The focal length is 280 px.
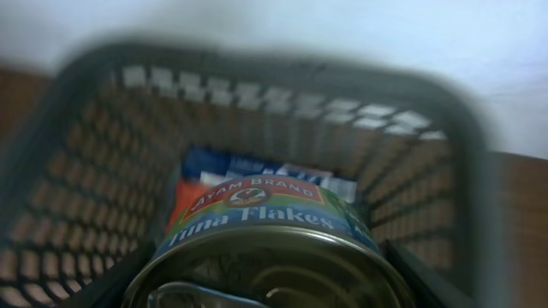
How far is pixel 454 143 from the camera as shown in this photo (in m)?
0.250

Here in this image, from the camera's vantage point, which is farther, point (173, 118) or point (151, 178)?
point (151, 178)

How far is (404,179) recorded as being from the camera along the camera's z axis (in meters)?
0.335

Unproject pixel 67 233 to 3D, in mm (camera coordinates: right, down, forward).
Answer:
(-240, 94, 323)

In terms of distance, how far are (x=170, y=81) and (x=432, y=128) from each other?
29.6 centimetres

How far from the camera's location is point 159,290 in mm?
73

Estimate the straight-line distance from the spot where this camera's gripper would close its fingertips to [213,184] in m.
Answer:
0.335

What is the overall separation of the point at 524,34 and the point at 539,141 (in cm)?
25.2

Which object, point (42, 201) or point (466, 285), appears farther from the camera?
point (42, 201)

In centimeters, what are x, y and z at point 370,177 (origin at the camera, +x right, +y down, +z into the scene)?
(14.4, 3.6, 40.3)

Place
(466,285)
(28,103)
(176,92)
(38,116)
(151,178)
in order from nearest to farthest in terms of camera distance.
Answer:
(466,285)
(38,116)
(176,92)
(151,178)
(28,103)

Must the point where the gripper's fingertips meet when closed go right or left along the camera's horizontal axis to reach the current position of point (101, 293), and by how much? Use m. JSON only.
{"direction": "left", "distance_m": 0.037}

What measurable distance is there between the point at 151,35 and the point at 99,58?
0.188 meters

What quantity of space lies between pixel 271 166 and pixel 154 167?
196 millimetres

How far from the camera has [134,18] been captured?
17.65 inches

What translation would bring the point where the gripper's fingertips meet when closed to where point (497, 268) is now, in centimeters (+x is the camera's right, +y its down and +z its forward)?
(15.4, 4.3, 9.2)

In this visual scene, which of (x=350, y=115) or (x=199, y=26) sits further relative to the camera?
(x=199, y=26)

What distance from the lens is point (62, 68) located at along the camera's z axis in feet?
0.979

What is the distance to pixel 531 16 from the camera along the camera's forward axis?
0.292 meters

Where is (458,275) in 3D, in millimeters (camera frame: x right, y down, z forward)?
(142, 93, 209)

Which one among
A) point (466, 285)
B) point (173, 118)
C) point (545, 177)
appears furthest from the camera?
point (545, 177)

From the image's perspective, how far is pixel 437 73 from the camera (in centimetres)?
38.8

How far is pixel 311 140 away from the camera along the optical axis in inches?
14.90

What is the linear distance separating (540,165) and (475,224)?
43.9 centimetres

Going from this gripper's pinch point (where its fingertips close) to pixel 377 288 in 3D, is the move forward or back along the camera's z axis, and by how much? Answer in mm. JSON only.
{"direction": "back", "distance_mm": 20}

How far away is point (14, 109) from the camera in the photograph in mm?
636

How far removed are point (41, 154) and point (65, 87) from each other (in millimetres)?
74
